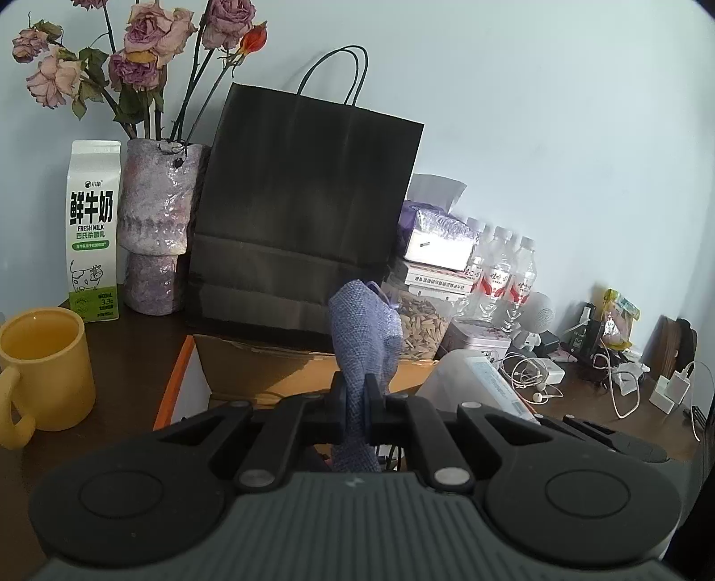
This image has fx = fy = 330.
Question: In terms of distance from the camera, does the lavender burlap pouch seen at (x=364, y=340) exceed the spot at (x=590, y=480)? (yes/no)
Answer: yes

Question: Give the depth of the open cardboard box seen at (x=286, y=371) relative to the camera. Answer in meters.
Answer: 0.311 m

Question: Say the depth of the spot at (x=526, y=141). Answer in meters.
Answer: 0.508 m

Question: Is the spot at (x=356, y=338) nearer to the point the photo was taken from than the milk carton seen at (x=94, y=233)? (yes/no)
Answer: yes

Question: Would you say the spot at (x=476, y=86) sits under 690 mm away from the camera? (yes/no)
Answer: yes

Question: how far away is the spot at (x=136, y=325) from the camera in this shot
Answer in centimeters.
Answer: 37.7 cm

